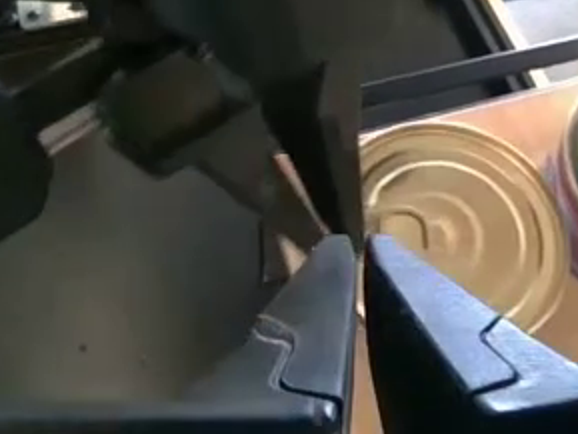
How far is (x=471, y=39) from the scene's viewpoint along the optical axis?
494mm

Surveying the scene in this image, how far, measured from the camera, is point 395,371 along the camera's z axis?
0.283 ft

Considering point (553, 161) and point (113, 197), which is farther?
point (113, 197)

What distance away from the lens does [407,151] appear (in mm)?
239

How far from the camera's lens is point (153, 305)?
1.347 ft

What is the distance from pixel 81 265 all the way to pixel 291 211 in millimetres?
274

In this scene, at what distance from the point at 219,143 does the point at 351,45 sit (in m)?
0.058

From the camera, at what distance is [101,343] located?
40.0 cm

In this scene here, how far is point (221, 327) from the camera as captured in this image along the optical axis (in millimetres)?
405

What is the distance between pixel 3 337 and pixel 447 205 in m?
0.293

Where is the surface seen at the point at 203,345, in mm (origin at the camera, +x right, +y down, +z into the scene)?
(-51, 76, 400)

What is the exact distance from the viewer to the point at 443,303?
79 mm

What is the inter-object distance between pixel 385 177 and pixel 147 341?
22.3cm

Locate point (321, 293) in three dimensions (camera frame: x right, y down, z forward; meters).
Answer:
(0.004, 0.009, 0.082)

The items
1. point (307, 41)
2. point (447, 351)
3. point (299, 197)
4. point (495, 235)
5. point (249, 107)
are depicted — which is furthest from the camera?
point (495, 235)

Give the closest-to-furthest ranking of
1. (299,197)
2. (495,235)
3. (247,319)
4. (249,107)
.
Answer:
(249,107), (299,197), (495,235), (247,319)

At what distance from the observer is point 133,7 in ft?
0.461

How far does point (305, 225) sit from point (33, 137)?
82 millimetres

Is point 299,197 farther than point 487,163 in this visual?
No

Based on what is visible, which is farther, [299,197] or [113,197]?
[113,197]

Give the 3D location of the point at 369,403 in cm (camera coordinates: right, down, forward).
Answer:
(3.0, 6.8, 24.4)

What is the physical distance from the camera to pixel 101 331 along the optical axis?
1.321 feet

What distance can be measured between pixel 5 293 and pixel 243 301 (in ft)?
0.483
